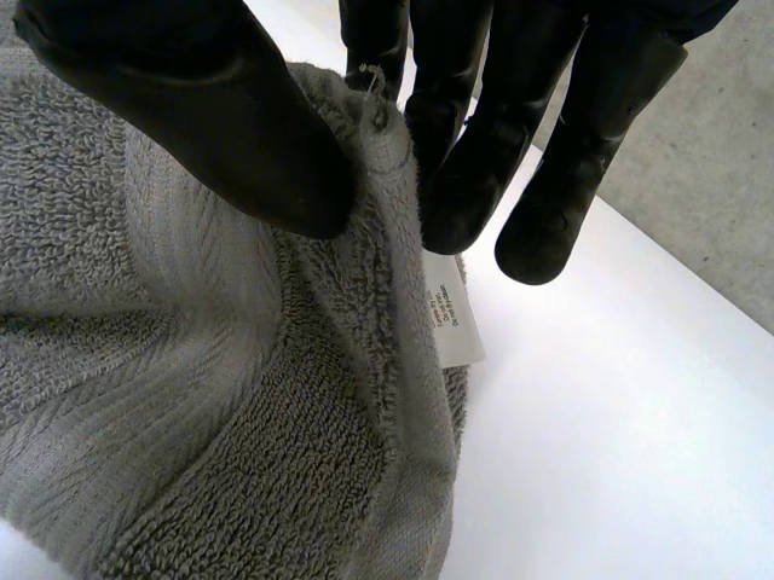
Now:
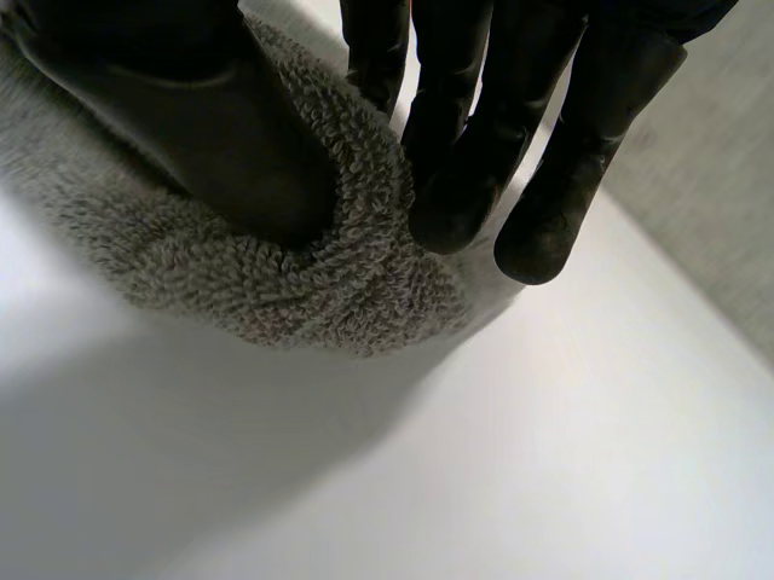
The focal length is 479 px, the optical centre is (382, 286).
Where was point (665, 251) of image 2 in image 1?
[647, 229]
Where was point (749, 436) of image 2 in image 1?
[759, 430]
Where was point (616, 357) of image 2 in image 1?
[582, 362]
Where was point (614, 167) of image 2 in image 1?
hidden
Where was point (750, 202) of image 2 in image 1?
[729, 162]
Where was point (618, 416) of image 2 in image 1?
[585, 433]
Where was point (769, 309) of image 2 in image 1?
[772, 278]
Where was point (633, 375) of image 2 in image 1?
[605, 380]
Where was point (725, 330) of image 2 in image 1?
[724, 307]
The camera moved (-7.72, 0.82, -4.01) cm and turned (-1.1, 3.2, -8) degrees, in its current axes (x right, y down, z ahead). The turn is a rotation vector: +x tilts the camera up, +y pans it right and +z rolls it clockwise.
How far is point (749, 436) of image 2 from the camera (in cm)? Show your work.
Same point in image 1: (759, 430)
Lens distortion: small
With the camera's turn undone = (759, 430) rotated by (1.1, -3.2, 8) degrees = (694, 461)
Shift in x = 694 - 749 = -55 px
Pixels from centre = 694 - 382 = 312 px
Depth = (focal length * move right - pixels from centre * move ahead) / shift = (479 * (-7.72) - 312 * (-4.01)) / (-55) = (-3697.88 - (-1251.12)) / (-55) = -2446.76 / (-55) = 44.5 cm
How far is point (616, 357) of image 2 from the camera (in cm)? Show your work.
Same point in image 1: (582, 362)
Lens distortion: small
With the camera's turn undone = (582, 362) rotated by (1.1, -3.2, 8) degrees = (539, 376)
Shift in x = 539 - 616 = -77 px
Pixels from centre = 539 - 382 = 157 px
Depth = (focal length * move right - pixels from centre * move ahead) / shift = (479 * (-7.72) - 157 * (-4.01)) / (-77) = (-3697.88 - (-629.57)) / (-77) = -3068.31 / (-77) = 39.8 cm
